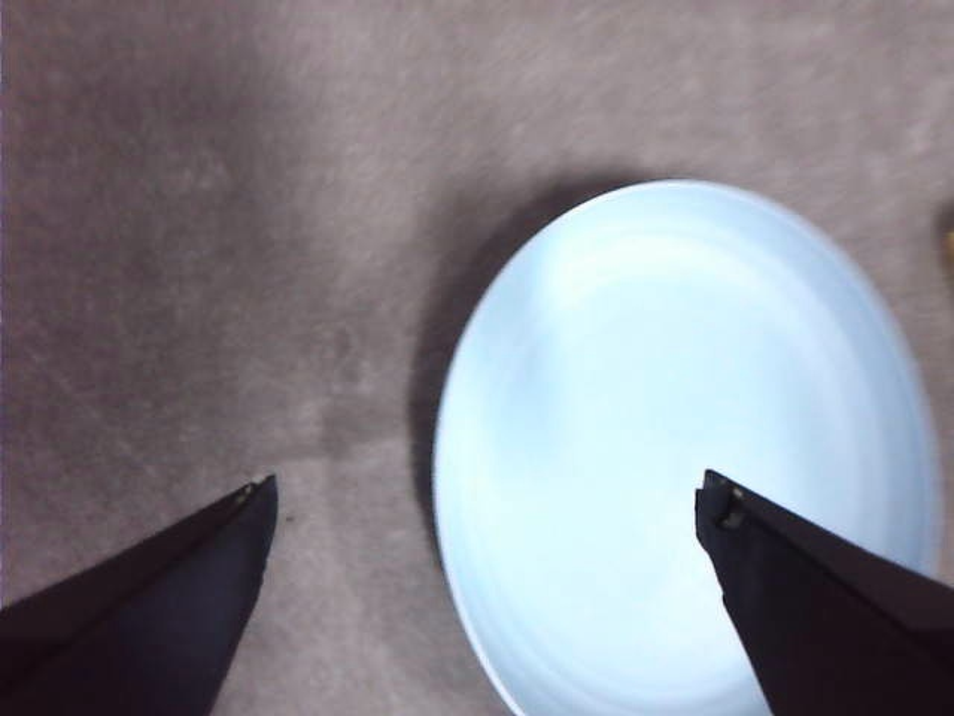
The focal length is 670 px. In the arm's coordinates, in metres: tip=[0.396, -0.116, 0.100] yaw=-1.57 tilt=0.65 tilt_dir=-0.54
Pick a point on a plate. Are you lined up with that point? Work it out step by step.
Plate: pixel (680, 328)
Where the gripper would land if lowered vertically: (384, 494)
Offset right in the image ≈ 0.113 m
Offset up in the image ≈ 0.062 m
Image right, in the arm's axes = (cos(yaw), sin(yaw)) = (cos(-1.57), sin(-1.57)) = (0.001, -1.000)
Image up, in the arm's axes = (-sin(yaw), cos(yaw)) = (1.000, 0.001)
Move = offset right · image right + offset up · image up = 0.113 · (0.001, -1.000) + 0.062 · (1.000, 0.001) = (0.062, -0.113) m
New position = tip + move = (0.396, -0.116) + (0.062, -0.113) = (0.458, -0.229) m
Length of the move = √(0.062² + (-0.113)²) = 0.129 m
Lined up (within 0.02 m)? 0.129 ≥ 0.02, so no
